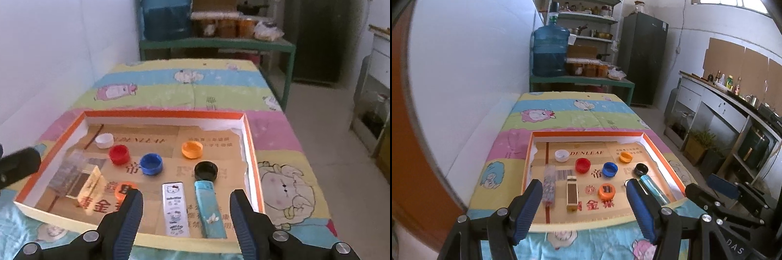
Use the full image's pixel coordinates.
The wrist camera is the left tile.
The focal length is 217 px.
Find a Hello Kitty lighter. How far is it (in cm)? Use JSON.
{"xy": [174, 208], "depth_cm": 23.0}
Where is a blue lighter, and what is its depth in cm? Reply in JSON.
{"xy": [208, 208], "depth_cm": 23.0}
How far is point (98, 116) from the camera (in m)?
0.386
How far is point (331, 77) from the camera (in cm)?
185.9
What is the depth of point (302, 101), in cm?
160.1
